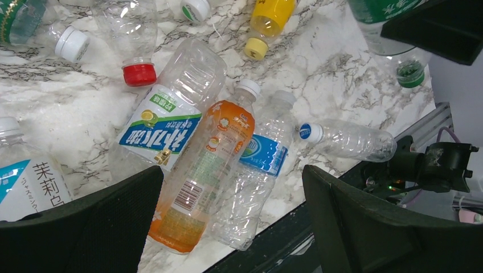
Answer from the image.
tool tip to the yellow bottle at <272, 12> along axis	25.4 centimetres
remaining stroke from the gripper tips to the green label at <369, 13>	16.2 centimetres
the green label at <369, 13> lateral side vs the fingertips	right
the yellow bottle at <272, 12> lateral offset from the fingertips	right by 4.7 centimetres
